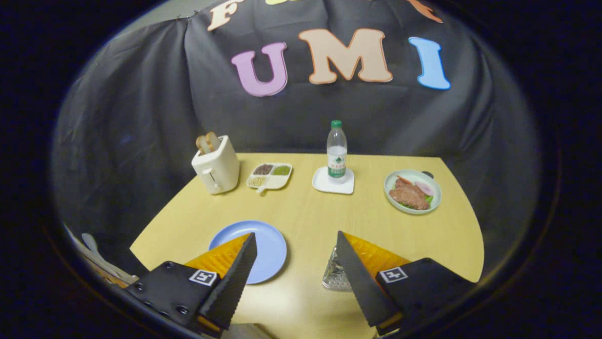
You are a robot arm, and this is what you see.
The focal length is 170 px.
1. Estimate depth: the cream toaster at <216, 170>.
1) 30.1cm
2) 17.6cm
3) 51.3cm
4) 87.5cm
3
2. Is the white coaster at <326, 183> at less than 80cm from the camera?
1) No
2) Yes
2
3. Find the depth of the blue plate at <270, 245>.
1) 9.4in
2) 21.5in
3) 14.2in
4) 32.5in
3
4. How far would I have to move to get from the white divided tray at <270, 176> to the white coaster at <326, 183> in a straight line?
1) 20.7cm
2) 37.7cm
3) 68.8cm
1
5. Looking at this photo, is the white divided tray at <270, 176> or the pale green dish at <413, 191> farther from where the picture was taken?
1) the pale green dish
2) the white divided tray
2
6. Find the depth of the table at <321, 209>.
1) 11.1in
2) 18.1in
2
